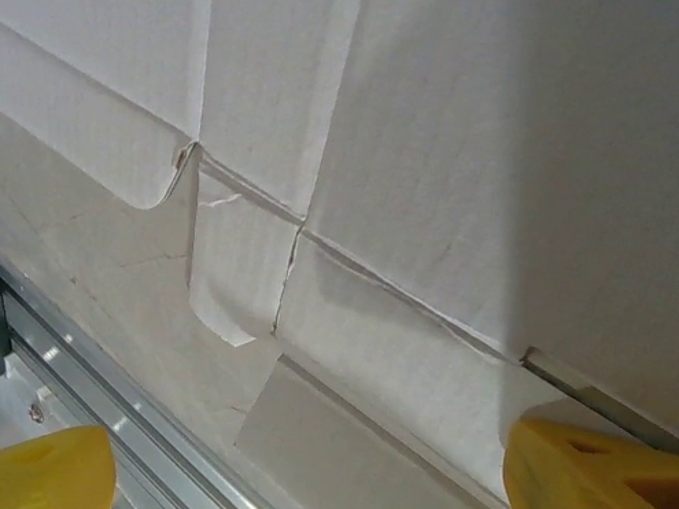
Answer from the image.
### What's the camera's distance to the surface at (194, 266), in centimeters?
13.2

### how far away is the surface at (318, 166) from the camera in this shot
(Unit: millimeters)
97

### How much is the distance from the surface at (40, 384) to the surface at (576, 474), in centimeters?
24.5

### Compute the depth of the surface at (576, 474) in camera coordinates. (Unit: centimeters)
7.4

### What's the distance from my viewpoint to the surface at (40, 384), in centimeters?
24.4

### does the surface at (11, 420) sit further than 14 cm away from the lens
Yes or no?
Yes.

